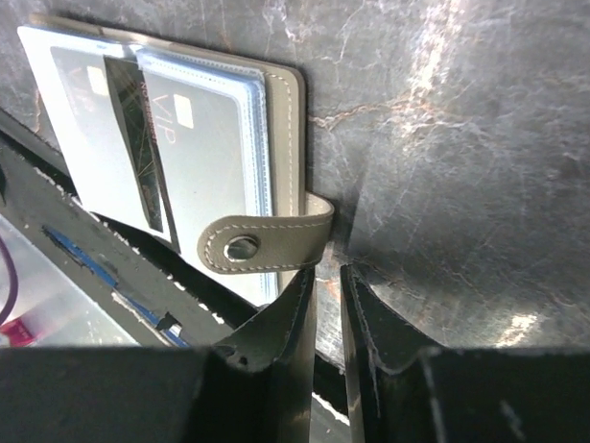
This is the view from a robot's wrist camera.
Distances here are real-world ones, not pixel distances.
1. Any idea how far the spot at 8,106 is from the spot at 558,90?
roughly 339 mm
2. distance from camera to the spot at 8,106?
roughly 303 mm
3. Compare the depth of the spot at 571,77 and the spot at 547,277. Which is farther?
the spot at 547,277
4. Given the spot at 558,90 and the spot at 147,271, return the one closer to the camera.
the spot at 558,90
5. The spot at 255,77 and the spot at 82,278: which is further from the camera?
the spot at 82,278
